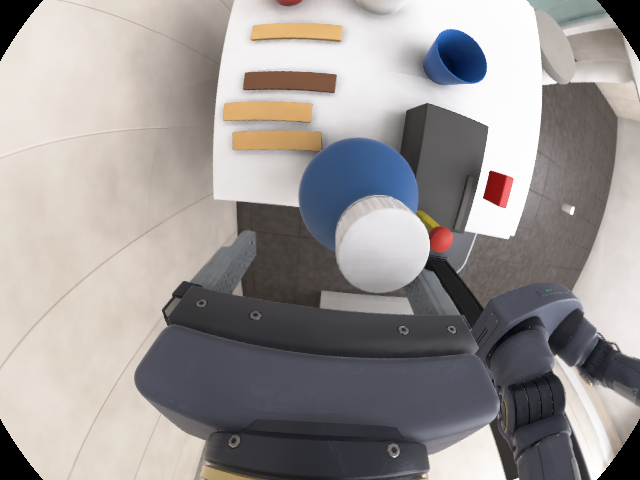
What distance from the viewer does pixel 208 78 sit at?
635mm

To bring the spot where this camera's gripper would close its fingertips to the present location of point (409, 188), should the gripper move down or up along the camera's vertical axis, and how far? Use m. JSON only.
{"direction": "up", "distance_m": 0.044}

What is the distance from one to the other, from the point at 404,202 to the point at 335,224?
0.148 ft

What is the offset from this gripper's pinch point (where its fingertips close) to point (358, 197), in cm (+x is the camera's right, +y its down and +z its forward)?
(1.4, -3.2, -4.8)

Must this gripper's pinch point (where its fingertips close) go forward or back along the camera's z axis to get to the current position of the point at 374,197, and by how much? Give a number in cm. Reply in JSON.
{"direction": "back", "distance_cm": 6.6}

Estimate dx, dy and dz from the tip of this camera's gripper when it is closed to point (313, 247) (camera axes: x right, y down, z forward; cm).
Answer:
(-4.6, 3.6, 117.7)

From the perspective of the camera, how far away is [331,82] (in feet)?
0.86

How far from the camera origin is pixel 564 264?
1.31m

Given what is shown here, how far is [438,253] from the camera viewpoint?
104.1cm

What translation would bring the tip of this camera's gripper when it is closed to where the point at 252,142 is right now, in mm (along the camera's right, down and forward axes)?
(-109, -157, 140)

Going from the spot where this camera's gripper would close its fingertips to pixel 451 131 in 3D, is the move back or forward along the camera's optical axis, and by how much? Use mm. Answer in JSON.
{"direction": "forward", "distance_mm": 54}

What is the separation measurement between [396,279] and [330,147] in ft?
0.35

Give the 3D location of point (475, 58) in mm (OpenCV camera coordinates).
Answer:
(222, -259, 181)

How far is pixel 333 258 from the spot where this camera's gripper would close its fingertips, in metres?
1.21

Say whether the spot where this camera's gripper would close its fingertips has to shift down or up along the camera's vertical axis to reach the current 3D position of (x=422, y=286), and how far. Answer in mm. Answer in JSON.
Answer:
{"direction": "down", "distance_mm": 18}

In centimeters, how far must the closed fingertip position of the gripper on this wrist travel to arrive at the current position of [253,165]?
23.5

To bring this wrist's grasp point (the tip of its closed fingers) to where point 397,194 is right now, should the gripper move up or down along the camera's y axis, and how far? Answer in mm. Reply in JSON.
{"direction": "up", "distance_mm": 36}

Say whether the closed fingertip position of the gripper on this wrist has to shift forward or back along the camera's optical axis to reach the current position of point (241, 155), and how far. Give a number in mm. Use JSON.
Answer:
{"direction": "forward", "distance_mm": 156}

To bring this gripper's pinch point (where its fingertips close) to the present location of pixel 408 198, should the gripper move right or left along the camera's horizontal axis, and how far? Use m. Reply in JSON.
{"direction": "right", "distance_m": 0.052}

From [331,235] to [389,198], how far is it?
54 mm
